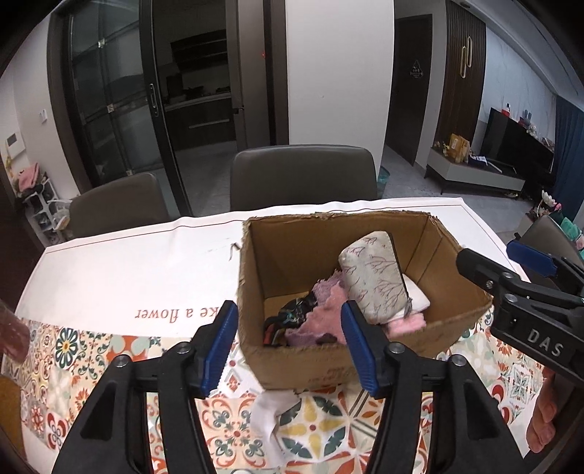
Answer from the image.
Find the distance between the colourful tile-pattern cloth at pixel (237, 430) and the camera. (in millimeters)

200

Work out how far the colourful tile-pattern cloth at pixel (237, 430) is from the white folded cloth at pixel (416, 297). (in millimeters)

285

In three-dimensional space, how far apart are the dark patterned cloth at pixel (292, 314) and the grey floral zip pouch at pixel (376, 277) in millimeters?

107

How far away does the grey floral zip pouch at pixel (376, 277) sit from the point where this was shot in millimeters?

248

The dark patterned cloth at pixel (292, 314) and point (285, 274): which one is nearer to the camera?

dark patterned cloth at pixel (292, 314)

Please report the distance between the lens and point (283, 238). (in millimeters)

257

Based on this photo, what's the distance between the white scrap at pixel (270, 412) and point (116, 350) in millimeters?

275

